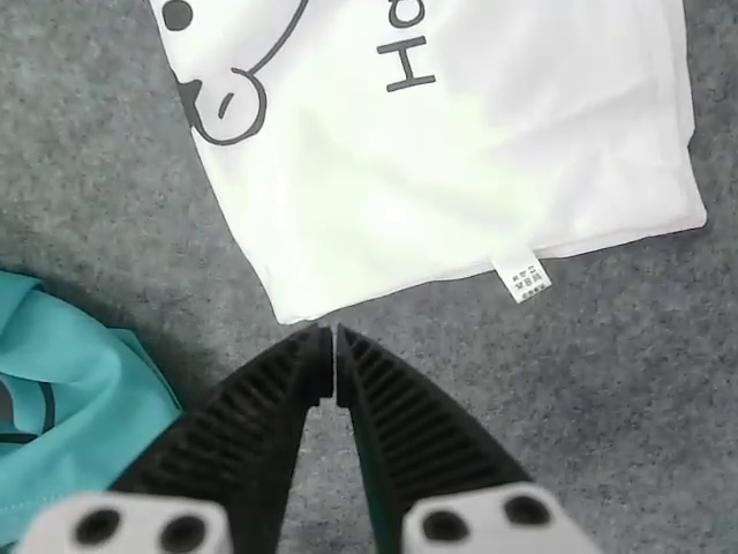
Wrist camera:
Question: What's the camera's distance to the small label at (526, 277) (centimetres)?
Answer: about 18.2 cm

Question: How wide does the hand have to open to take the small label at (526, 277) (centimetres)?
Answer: about 1.4 cm

